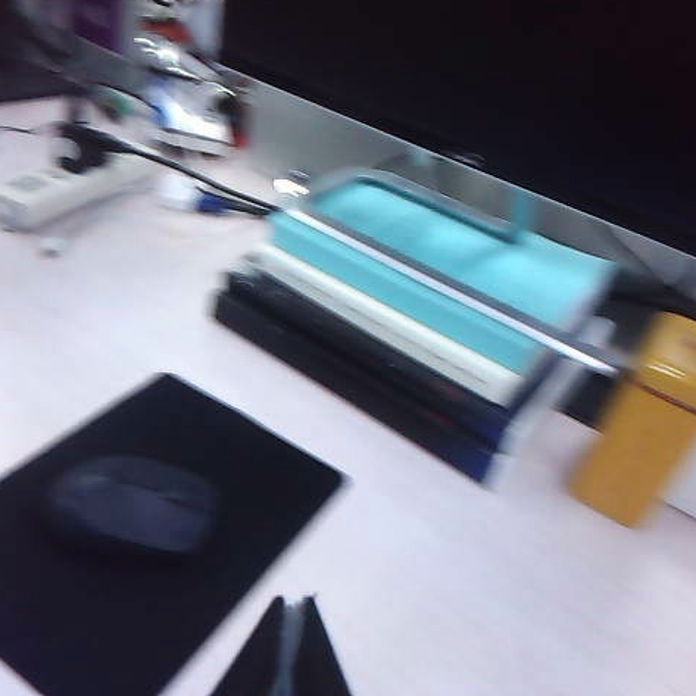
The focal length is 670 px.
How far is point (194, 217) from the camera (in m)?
0.753
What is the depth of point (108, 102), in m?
0.946
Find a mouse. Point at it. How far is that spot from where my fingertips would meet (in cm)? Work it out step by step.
Where the fingertips would meet: pixel (291, 601), depth ≈ 9.6 cm
Mouse: pixel (128, 505), depth ≈ 39.5 cm
Ahead = object depth − fingertip depth = 39.5 − 9.6 = 29.9 cm
Right of the fingertips ≈ -12.4 cm
Down from the fingertips ≈ 6.0 cm
Straight-line distance = √(ahead² + right² + down²) = √(29.9² + (-12.4)² + 6.0²) = 32.9 cm
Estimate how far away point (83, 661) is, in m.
0.350
